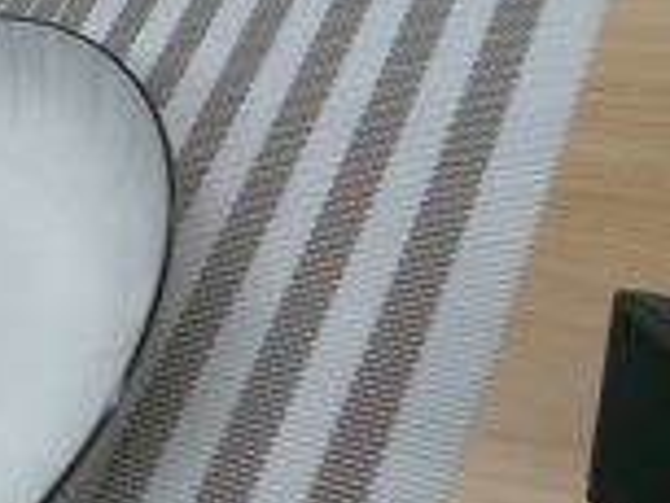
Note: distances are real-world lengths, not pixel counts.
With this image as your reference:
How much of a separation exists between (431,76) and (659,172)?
0.060m

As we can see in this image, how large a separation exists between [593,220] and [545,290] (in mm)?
19

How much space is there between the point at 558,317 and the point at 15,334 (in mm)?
127

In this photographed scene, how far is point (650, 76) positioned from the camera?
0.746 ft

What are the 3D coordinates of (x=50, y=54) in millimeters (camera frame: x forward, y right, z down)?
(243, -75, -52)

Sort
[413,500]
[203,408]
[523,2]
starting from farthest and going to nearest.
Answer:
[523,2] → [203,408] → [413,500]

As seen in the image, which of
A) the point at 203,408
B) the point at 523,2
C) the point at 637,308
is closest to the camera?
the point at 637,308

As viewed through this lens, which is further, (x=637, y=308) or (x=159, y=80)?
(x=159, y=80)

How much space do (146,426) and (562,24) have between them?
0.138 m

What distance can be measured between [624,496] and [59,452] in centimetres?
13.3

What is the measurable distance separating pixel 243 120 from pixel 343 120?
2.7cm

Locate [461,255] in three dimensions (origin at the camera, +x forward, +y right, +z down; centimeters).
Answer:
(21.1, 2.6, 0.1)

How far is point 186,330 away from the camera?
0.708ft

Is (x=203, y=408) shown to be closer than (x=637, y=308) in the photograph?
No

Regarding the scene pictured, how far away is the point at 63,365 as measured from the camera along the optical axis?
218 millimetres

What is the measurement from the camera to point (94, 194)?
238mm

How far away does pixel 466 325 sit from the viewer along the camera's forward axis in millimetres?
200

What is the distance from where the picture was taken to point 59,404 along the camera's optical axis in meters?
0.211

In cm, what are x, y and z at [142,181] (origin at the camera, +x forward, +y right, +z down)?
(22.1, -4.6, -1.6)

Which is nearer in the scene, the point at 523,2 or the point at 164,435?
the point at 164,435

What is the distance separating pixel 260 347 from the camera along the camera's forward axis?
8.21 inches

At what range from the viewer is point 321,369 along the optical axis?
0.663ft

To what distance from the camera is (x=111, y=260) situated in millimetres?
227
